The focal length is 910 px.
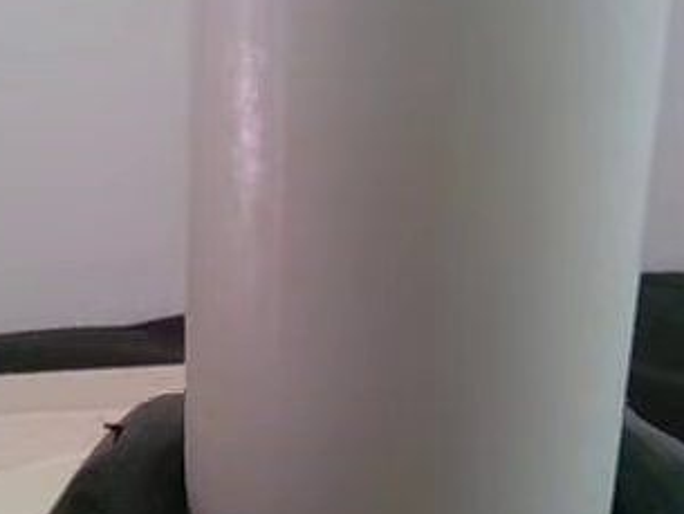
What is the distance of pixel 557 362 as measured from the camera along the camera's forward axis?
0.200 feet

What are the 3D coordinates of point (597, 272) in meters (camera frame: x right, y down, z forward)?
(0.017, 0.001, 0.062)

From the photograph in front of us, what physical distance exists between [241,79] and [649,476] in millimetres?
42

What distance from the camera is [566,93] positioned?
60 millimetres

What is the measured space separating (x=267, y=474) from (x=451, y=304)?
1.7 cm

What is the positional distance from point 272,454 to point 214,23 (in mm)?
29

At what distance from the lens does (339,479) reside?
0.195 feet

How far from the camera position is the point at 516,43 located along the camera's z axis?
59mm

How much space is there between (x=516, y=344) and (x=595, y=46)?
20 mm

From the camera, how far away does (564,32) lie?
59 mm

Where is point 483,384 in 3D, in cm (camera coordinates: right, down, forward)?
(0.9, 0.8, 5.9)

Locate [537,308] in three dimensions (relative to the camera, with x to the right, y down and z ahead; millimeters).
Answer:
(13, 3, 60)

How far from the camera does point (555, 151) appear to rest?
60mm

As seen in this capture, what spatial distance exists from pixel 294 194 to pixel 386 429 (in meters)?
0.016

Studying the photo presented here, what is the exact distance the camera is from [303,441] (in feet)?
0.196

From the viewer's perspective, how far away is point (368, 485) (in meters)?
0.059

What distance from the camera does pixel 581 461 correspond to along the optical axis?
0.063m
